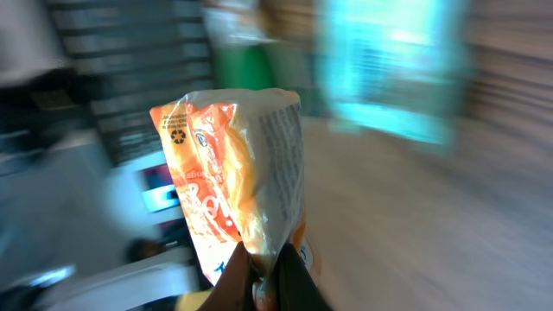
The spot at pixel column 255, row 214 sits 76 millimetres from the camera.
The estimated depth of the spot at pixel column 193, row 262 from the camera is 460 millimetres.
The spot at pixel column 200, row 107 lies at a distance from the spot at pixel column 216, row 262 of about 55 millimetres.
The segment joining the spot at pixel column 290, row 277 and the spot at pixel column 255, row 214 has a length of 18 millimetres.
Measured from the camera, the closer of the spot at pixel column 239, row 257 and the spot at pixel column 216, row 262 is the spot at pixel column 239, row 257.
